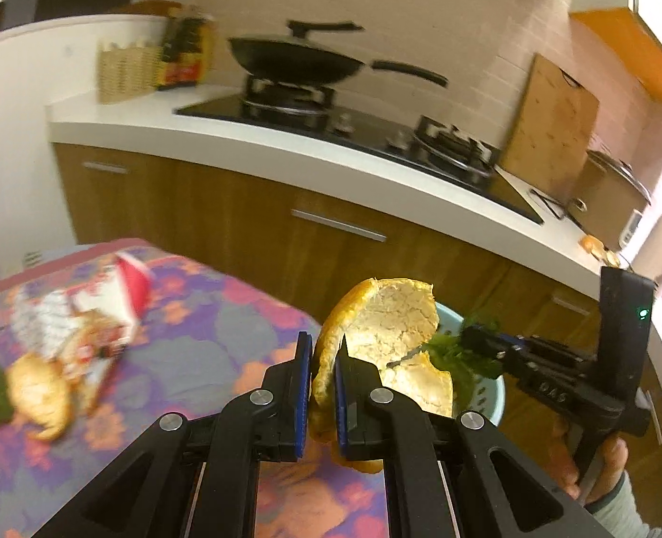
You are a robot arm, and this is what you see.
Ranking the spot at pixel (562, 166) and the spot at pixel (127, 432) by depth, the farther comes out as the spot at pixel (562, 166).
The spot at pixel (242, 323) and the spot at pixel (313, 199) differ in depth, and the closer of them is the spot at pixel (242, 323).
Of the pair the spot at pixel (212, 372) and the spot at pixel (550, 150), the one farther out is the spot at pixel (550, 150).
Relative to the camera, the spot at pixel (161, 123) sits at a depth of 379 millimetres.
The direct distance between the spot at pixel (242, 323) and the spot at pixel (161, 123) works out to 368 millimetres.
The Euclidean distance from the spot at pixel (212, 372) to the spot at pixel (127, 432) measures 95 millimetres.
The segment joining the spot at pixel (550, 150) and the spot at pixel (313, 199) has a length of 866 millimetres.
